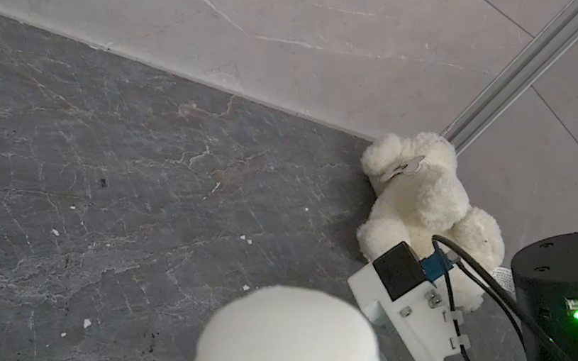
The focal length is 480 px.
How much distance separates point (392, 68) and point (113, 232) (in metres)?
0.49

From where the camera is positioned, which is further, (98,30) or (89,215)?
(98,30)

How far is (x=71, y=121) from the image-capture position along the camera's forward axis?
0.41 metres

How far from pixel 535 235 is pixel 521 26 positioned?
296 millimetres

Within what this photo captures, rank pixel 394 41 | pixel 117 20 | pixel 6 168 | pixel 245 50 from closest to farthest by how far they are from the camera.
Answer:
pixel 6 168, pixel 117 20, pixel 245 50, pixel 394 41

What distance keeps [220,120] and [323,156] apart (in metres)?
0.15

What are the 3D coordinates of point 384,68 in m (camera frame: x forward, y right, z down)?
(0.706, 0.136, -0.144)

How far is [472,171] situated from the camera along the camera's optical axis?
0.86 metres

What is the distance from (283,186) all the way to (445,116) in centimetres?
41.6

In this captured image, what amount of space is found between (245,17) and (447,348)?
1.395ft

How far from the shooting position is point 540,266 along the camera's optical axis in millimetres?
220

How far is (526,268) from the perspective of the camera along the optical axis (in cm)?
22.2

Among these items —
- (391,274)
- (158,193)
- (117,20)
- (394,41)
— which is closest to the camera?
(391,274)

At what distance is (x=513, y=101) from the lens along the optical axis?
81.9 centimetres

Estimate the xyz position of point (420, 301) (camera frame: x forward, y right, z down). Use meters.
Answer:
(0.283, 0.080, 0.069)

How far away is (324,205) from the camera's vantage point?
21.91 inches

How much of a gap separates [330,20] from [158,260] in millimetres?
379

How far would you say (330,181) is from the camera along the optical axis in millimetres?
599

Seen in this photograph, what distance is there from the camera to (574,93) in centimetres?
74.9

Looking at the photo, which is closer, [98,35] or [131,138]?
[131,138]

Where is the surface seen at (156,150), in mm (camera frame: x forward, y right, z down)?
(450, -123, -23)

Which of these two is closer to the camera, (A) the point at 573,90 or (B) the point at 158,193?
(B) the point at 158,193

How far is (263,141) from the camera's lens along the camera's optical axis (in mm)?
567
